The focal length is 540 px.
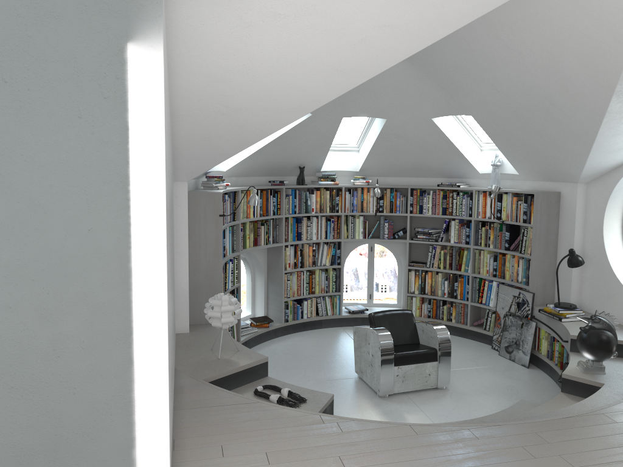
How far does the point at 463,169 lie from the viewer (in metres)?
7.37

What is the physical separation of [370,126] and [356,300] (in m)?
27.2

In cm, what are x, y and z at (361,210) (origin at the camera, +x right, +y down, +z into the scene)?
(71, -10, 773)

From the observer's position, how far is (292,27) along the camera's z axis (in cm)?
305

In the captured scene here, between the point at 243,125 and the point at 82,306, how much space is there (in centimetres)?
203

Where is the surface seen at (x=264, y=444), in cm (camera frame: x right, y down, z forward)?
(-28, 135, 321)

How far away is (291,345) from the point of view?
6.99m

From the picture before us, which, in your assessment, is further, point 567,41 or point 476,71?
point 476,71

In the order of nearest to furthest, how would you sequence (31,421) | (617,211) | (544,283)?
(31,421), (617,211), (544,283)

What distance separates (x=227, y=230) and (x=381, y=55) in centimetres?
337

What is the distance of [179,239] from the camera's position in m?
5.17

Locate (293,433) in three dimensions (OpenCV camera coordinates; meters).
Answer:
(-0.11, 1.34, 3.33)

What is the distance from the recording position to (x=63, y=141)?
244cm

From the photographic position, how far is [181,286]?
5216 mm

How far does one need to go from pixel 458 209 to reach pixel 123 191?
5.63 metres

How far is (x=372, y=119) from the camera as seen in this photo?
721cm

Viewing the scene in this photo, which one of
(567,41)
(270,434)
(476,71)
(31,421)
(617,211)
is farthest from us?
(617,211)

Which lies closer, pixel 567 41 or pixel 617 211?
pixel 567 41

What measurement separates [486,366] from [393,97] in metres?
3.36

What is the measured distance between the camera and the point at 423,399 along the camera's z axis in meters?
5.43

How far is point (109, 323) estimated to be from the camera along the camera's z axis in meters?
2.57

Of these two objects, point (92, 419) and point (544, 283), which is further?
point (544, 283)

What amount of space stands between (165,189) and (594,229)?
17.2 ft
